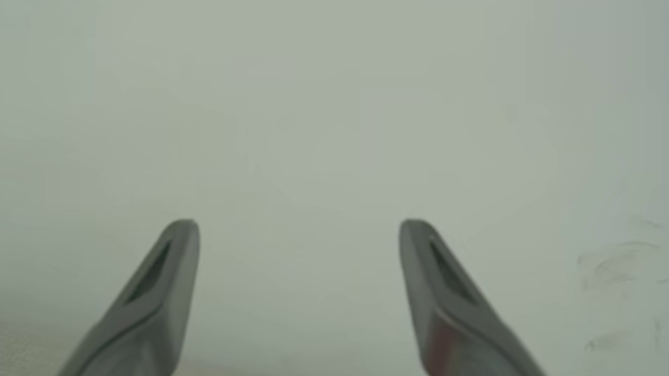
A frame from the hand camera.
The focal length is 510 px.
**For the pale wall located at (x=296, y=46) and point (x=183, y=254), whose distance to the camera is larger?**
pale wall located at (x=296, y=46)

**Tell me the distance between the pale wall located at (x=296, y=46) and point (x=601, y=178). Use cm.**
34.5

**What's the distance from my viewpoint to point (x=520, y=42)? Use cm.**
51.6

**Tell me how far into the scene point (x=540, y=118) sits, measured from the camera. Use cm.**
53.2

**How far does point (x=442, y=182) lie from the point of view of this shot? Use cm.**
54.9

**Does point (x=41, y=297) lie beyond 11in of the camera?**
yes

